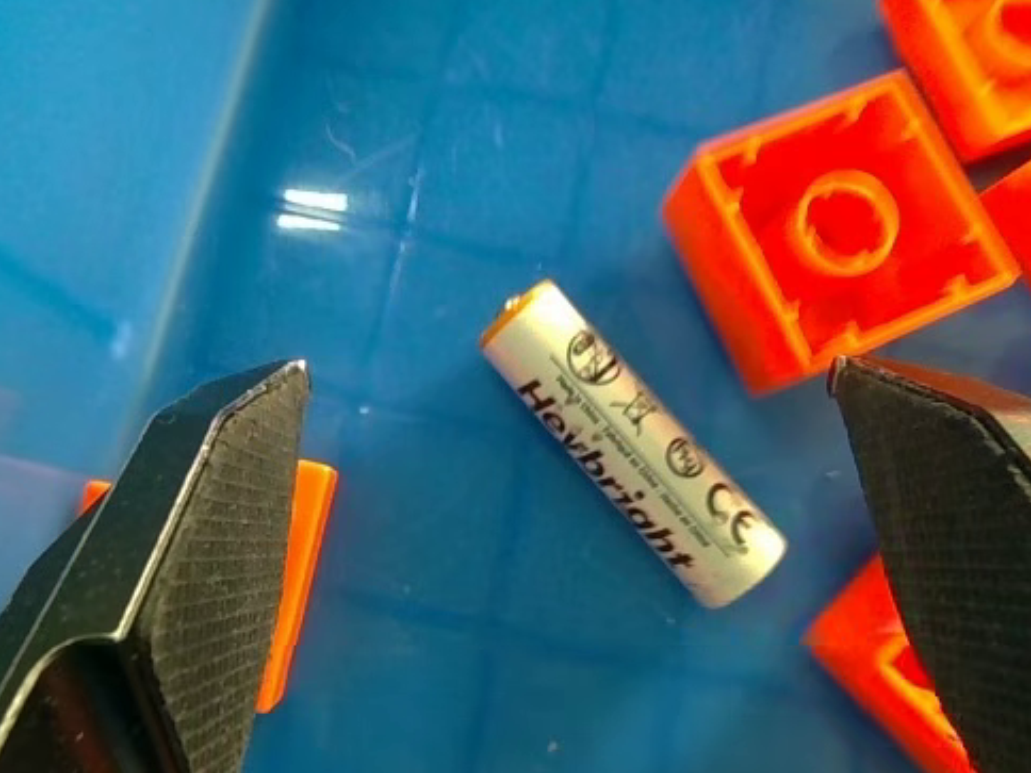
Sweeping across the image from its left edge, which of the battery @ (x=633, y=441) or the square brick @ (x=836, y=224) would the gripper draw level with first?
The battery
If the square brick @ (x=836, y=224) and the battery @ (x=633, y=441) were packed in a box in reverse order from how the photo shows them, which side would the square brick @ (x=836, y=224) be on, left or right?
Left
